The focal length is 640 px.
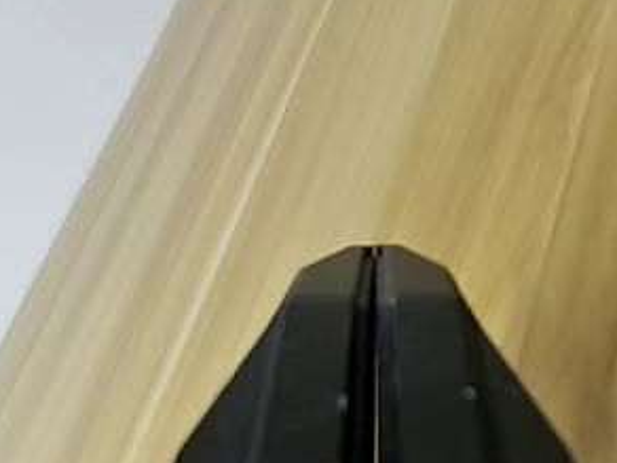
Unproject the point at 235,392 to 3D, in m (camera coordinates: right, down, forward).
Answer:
(-0.007, 0.017, 0.069)

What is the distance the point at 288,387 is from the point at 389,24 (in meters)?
0.214

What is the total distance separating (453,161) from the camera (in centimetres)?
18.2

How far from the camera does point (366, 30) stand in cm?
26.9

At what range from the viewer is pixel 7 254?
0.598m

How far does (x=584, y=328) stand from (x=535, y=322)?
0.012 metres

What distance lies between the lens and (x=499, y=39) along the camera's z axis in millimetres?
187

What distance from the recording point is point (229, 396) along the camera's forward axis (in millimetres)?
69

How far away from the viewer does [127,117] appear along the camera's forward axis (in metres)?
0.632

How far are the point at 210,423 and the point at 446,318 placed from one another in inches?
1.08

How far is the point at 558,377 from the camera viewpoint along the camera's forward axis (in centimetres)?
12.2

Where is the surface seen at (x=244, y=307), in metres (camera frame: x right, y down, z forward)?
(-0.025, 0.030, 0.256)

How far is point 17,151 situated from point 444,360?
60.2 centimetres

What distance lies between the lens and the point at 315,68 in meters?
0.296

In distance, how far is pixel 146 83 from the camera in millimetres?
631

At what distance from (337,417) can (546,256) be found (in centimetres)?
9.0

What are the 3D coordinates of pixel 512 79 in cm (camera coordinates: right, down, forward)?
(5.8, -4.3, 17.4)
